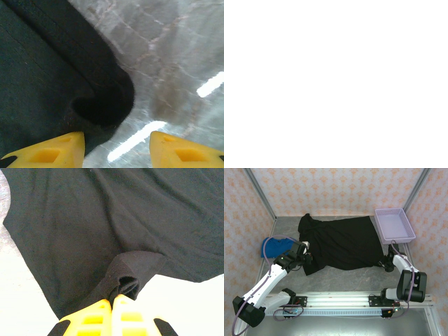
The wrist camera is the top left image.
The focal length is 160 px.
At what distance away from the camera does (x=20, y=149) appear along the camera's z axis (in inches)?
5.32

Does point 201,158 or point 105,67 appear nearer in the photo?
point 201,158

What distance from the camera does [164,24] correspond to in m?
0.084

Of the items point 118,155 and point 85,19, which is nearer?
point 85,19

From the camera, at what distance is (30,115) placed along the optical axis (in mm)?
121

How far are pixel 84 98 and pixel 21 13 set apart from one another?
0.213ft

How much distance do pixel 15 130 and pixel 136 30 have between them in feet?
0.387

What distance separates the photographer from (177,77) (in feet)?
0.302

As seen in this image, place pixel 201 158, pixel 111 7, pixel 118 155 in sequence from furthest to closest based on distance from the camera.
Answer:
pixel 118 155
pixel 111 7
pixel 201 158

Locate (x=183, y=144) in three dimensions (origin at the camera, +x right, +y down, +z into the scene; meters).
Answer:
(0.033, 0.027, 0.073)

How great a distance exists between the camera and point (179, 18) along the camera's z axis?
0.081 metres

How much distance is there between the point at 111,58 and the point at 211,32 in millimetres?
55

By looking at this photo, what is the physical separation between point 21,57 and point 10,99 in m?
0.035

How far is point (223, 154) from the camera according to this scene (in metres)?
0.064

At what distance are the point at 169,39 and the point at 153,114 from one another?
4.8cm

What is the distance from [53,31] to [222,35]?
0.306 ft

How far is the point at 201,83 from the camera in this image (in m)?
0.090

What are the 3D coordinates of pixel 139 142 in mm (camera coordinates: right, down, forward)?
(19, 41, 114)

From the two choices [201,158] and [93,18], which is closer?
[201,158]

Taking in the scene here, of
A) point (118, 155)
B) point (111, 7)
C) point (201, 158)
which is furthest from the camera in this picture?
point (118, 155)

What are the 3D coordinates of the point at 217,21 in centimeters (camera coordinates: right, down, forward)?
(5.3, -3.2, 7.8)

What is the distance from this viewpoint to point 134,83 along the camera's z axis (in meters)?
0.099

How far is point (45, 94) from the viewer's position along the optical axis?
0.112 m
